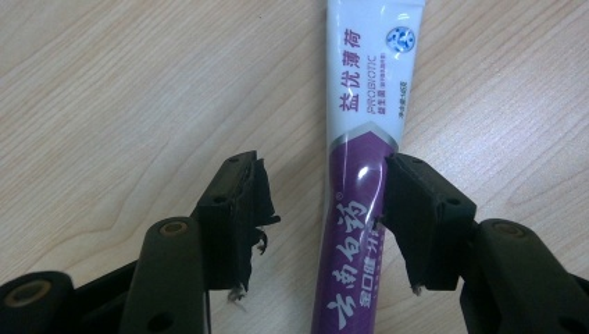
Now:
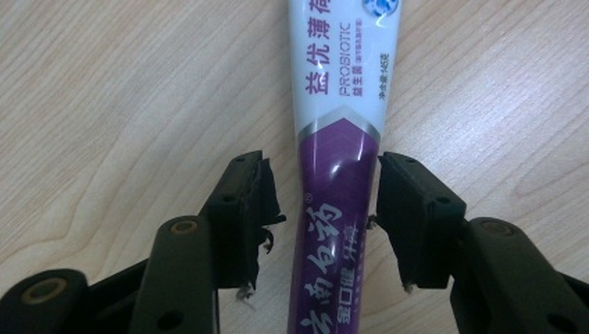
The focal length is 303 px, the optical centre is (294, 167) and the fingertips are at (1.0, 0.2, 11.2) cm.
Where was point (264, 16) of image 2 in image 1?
[303, 46]
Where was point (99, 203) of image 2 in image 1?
[145, 199]
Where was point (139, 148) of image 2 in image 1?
[186, 151]
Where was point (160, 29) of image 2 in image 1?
[214, 53]
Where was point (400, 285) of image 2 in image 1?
[408, 287]
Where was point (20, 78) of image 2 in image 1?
[88, 88]
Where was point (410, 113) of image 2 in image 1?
[421, 131]
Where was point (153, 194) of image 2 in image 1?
[195, 192]
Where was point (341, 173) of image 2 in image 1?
[366, 176]
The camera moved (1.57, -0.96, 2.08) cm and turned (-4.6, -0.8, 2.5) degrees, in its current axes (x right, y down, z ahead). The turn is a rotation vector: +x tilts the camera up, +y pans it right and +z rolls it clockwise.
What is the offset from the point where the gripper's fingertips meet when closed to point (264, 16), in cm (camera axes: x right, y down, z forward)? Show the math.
Same point in image 1: (303, 46)
Lens distortion: small
With the camera's turn undone = (303, 46) rotated by (4.6, 0.8, -2.5) degrees = (302, 16)
Shift in x = 302 - 264 = 38 px
Pixels from centre = 302 - 294 = 8 px
Depth = (focal length · move right - pixels from centre · move ahead) / shift = (303 · 1.57 - 8 · 2.08) / 38 = (475.71 - 16.64) / 38 = 459.07 / 38 = 12.1 cm
Right of the camera = (x - centre x) · depth / focal length = (264 - 294) · 12.1 / 303 = -1.2 cm
Down from the camera = (y - centre y) · depth / focal length = (16 - 167) · 12.1 / 303 = -6.0 cm
From the fingertips = (right, down, depth) - fingertips = (-1.2, -6.0, 12.1) - (1.0, 0.2, 11.2) = (-2.2, -6.2, 0.9) cm
Would the fingertips close on that exact spot? no
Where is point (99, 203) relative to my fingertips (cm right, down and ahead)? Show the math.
Same point in image 1: (145, 199)
Lens distortion: small
With the camera's turn undone = (145, 199) rotated by (4.6, 0.8, -2.5) degrees = (152, 181)
Shift in x = 152 - 99 = 53 px
Pixels from centre = 152 - 294 = -142 px
Depth = (focal length · move right - pixels from centre · move ahead) / shift = (303 · 1.57 - (-142) · 2.08) / 53 = (475.71 - (-295.36)) / 53 = 771.07 / 53 = 14.5 cm
Right of the camera ≈ -9.5 cm
Down from the camera ≈ 1.8 cm
From the fingertips = (right, down, depth) - fingertips = (-9.5, 1.8, 14.5) - (1.0, 0.2, 11.2) = (-10.5, 1.6, 3.3) cm
Would the fingertips close on that exact spot? no
